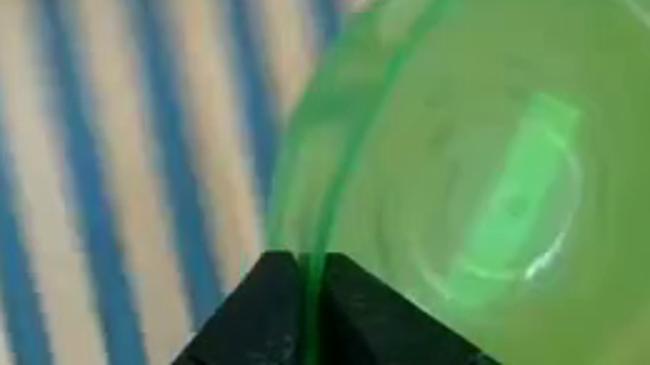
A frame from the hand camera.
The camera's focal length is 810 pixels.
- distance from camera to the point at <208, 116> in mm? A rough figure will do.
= 252
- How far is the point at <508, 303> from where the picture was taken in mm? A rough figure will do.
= 159
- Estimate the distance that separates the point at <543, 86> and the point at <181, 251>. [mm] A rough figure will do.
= 136
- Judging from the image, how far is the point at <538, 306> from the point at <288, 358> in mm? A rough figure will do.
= 94
